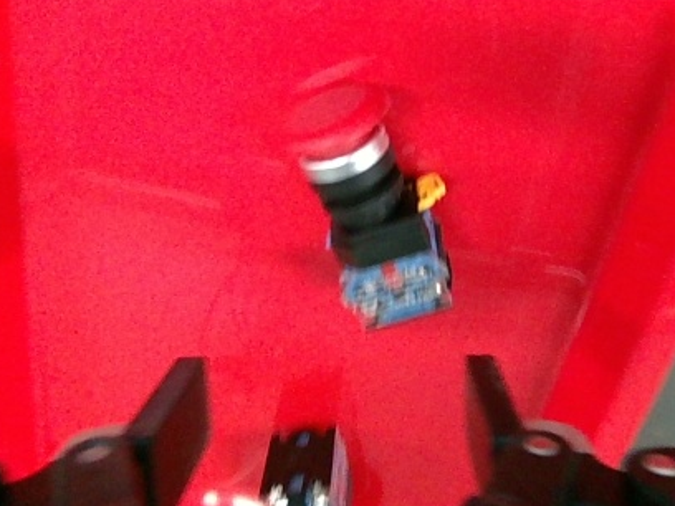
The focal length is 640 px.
Operator: How far should I advance the hand so its fingertips are level with the red button near [306, 501]? Round it.
Robot: 3 inches
Operator: Does the red button near [306, 501] lie left or right of the jaws?
Robot: left
